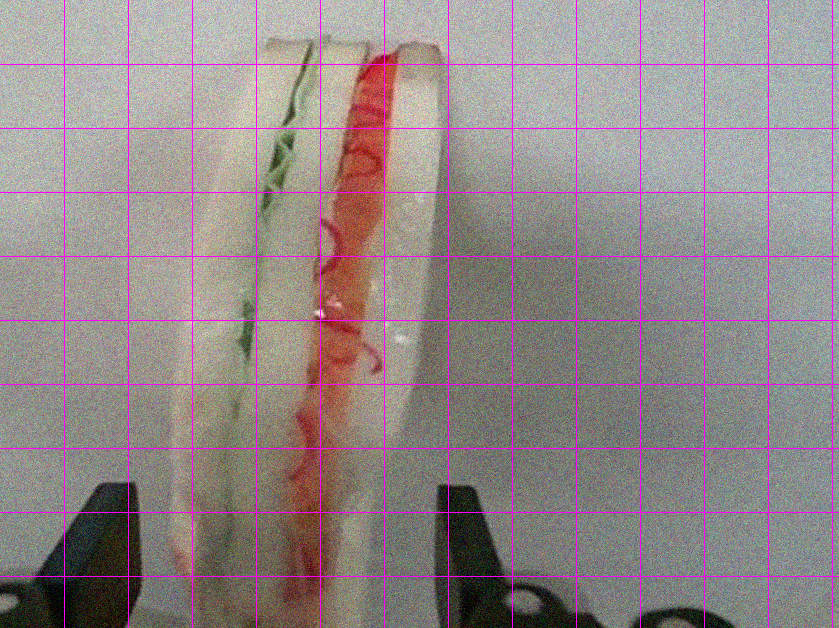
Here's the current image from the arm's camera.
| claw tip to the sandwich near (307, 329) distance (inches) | 1.5 |
